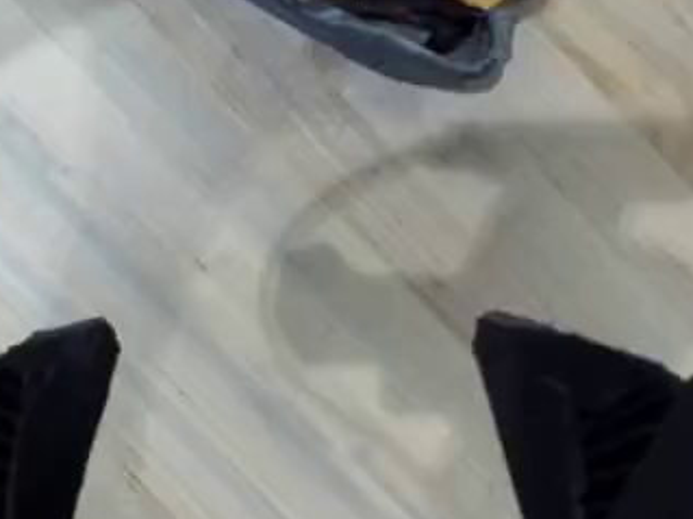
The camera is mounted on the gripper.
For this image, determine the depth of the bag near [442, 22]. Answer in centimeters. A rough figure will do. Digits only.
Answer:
37
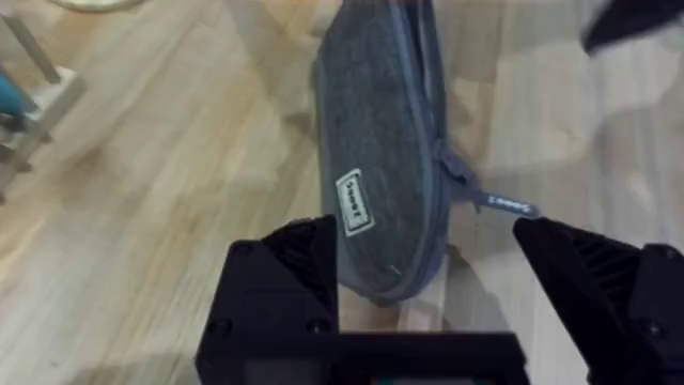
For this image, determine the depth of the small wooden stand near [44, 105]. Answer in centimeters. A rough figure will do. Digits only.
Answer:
26
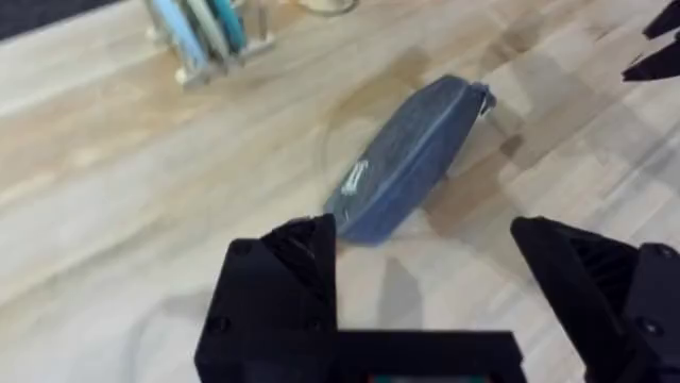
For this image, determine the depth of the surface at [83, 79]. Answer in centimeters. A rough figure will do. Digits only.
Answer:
43
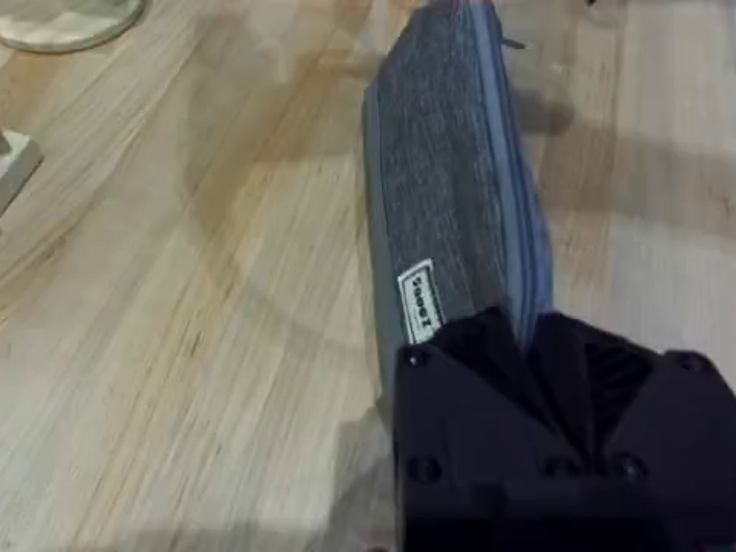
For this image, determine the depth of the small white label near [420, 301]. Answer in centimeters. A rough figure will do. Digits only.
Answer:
23
